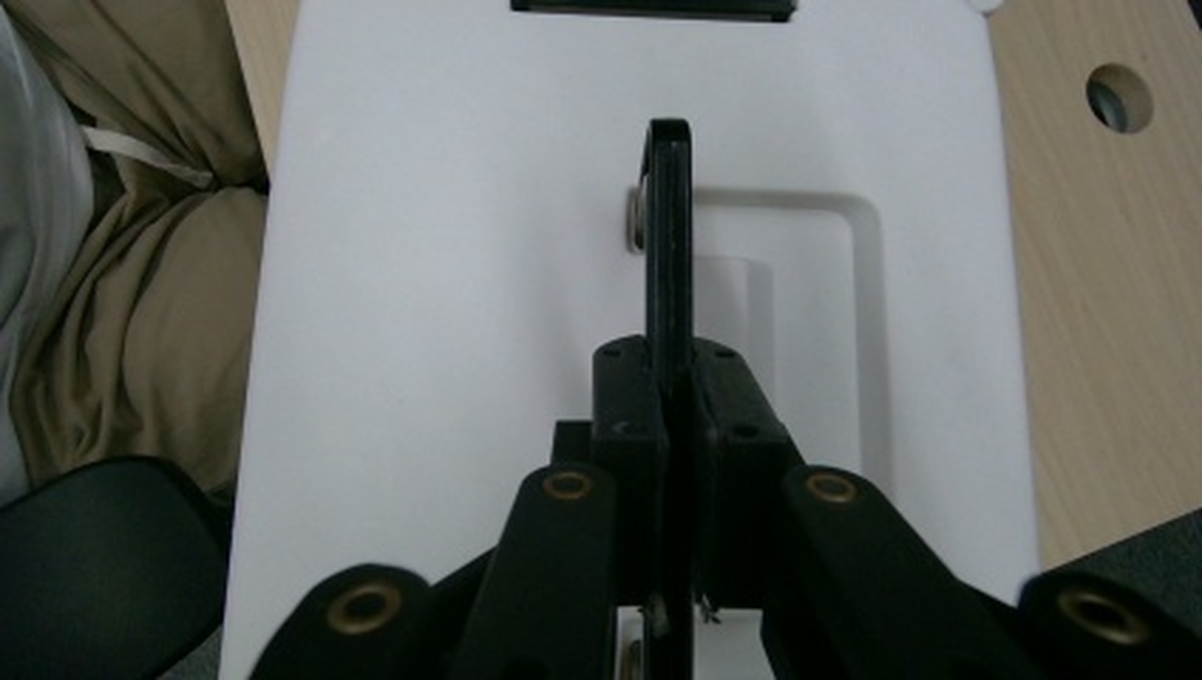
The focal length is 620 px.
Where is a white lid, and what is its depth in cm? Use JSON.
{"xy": [429, 284], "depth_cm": 12.5}
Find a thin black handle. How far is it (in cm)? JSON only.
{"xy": [667, 239], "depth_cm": 9.5}
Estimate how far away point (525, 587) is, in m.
0.057
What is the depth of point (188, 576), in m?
0.256
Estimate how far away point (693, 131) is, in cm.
13.4
